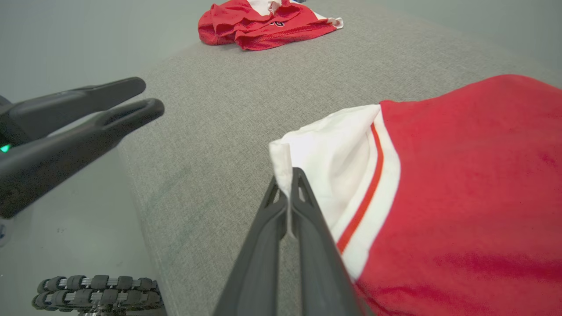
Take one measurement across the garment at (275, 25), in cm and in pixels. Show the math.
Real size: about 22.9 cm
Opposite edges: (198, 25), (343, 25)
Size in the image = 343 - 198 = 145 px
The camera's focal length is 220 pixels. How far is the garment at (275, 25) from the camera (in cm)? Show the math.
Distance = focal length * real size / size in the image = 220 * 22.9 / 145 = 34.7 cm
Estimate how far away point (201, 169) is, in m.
0.21
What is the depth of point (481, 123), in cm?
15.3
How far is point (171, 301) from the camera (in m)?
0.16
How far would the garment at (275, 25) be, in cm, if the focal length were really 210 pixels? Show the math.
Distance = focal length * real size / size in the image = 210 * 22.9 / 145 = 33.2 cm
